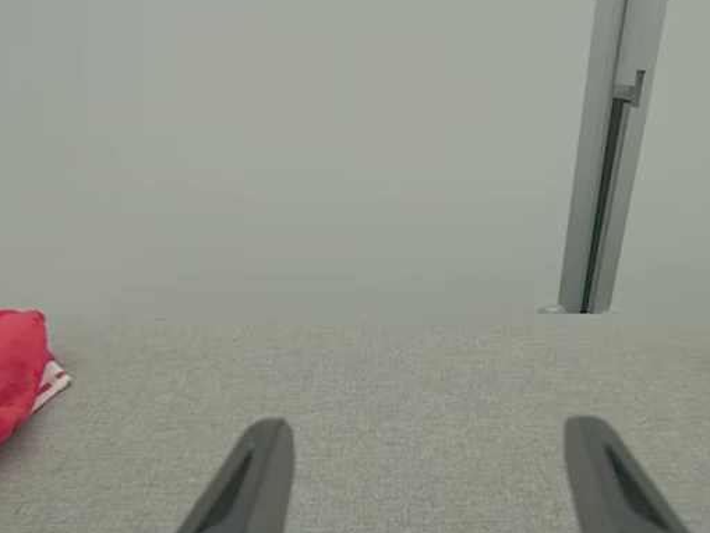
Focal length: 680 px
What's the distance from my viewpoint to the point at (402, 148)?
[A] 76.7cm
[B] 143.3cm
[A] 76.7cm
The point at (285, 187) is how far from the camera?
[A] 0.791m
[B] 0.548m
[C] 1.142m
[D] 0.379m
[A] 0.791m
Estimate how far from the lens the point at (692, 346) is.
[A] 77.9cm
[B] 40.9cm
[B] 40.9cm
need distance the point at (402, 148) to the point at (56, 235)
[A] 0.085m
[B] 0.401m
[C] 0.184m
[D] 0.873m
[B] 0.401m
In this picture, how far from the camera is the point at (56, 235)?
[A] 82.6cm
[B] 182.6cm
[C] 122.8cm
[A] 82.6cm
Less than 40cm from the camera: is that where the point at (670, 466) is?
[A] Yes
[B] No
[A] Yes
